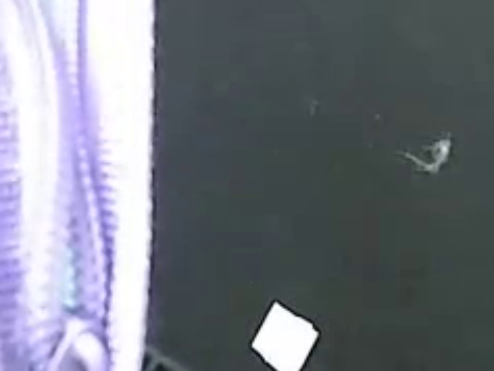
Input: Jaw opening for the small white scrap located at (286,342)? A rough figure will do.
Output: 0.02 m.
Input: Which sits in front relative to the camera, the small white scrap located at (286,342) or the translucent purple pouch located at (28,28)?
[1] the translucent purple pouch
[2] the small white scrap
Output: 1
